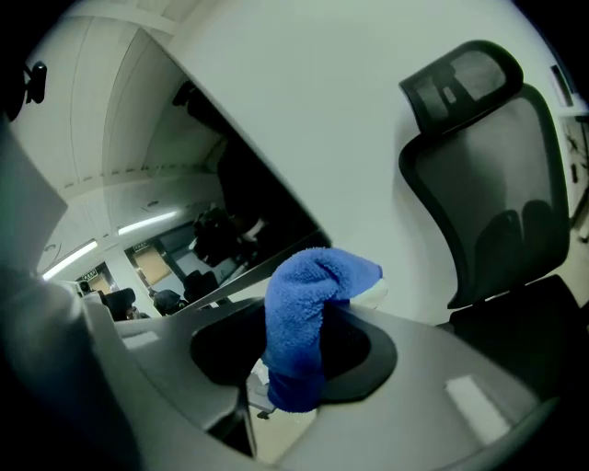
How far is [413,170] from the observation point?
0.881 feet

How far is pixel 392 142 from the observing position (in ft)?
1.051

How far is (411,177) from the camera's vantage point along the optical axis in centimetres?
27.3

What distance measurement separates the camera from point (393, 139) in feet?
1.036
